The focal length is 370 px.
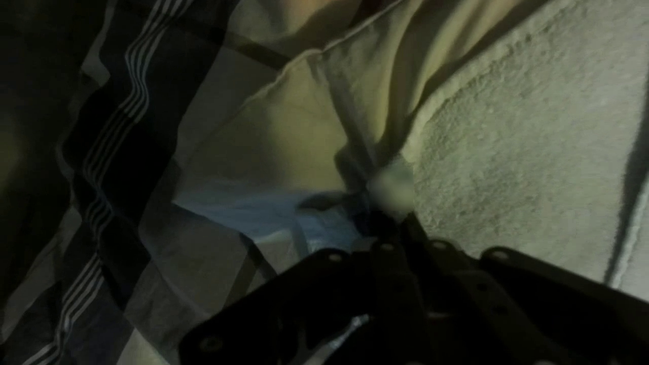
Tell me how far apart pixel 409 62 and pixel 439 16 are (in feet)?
0.071

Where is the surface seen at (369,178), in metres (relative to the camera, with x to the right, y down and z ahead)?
(0.019, -0.003, 0.161)

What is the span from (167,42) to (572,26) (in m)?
0.224

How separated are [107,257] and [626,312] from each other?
12.10 inches

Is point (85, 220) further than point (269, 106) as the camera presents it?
Yes

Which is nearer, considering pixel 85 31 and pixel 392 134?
pixel 392 134

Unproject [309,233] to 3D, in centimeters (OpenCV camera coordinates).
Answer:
(-0.8, 2.3, 17.3)

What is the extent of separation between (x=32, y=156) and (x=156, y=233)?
0.653m

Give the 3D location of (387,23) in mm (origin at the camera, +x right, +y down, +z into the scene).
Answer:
(27, -72, 165)

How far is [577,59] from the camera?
0.507ft

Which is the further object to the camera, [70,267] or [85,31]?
[85,31]

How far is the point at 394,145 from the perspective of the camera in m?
0.162

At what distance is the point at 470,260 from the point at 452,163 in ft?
0.188

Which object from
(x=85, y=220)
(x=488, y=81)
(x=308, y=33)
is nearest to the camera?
(x=488, y=81)

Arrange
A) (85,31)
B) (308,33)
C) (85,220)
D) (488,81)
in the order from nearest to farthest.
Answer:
1. (488,81)
2. (308,33)
3. (85,220)
4. (85,31)

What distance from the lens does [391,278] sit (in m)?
0.103

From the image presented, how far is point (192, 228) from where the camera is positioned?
0.745 feet

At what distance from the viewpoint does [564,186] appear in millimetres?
170

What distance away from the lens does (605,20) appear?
0.149 metres

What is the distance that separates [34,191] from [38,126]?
136mm

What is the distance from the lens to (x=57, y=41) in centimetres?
63.5

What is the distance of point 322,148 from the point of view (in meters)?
0.168

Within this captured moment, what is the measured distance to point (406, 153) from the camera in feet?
0.522
